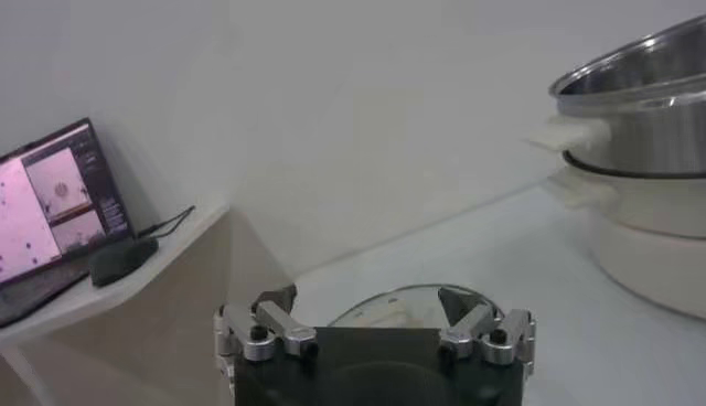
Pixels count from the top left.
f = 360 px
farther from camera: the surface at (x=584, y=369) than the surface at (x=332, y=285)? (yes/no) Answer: No.
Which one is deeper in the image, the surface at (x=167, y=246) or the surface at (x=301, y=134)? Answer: The surface at (x=301, y=134).
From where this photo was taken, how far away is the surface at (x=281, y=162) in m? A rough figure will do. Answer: 0.70 meters.
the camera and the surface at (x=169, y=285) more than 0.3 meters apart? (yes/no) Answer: Yes.
